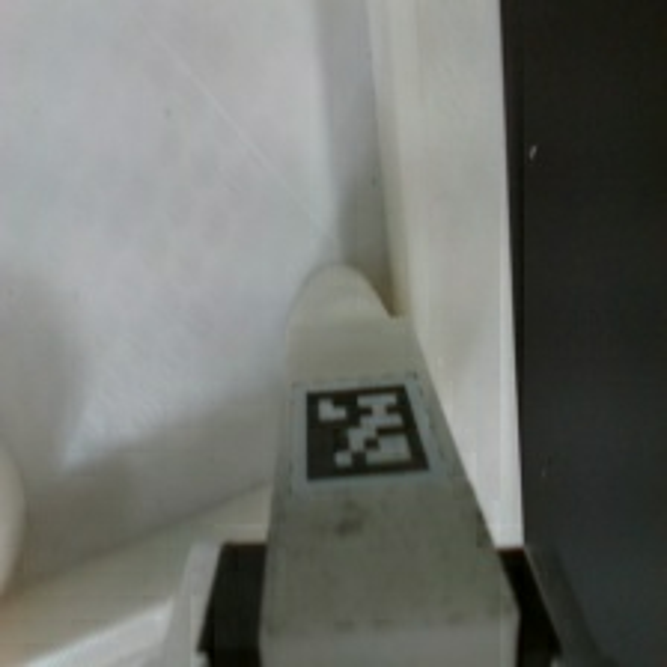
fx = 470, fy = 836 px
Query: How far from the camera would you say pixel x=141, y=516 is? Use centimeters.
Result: 15.0
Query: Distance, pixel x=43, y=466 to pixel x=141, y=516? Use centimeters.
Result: 3.0
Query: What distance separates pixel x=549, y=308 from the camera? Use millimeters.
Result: 158
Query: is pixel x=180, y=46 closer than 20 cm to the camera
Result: Yep.
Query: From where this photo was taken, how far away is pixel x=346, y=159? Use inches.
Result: 5.5
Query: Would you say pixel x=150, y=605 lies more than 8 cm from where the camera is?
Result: Yep.
